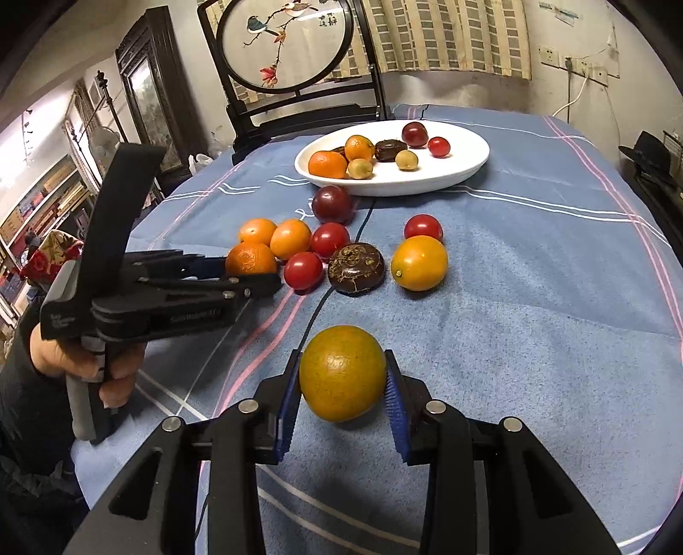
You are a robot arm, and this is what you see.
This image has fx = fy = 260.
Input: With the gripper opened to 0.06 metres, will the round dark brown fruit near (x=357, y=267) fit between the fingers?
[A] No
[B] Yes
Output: [B]
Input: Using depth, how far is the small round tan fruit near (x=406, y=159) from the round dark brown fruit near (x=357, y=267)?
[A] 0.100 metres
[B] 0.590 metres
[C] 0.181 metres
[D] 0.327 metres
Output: [C]
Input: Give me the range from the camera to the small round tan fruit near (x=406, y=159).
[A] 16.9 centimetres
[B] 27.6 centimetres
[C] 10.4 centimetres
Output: [B]
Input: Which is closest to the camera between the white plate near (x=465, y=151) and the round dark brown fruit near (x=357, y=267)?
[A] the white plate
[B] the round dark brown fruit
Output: [B]
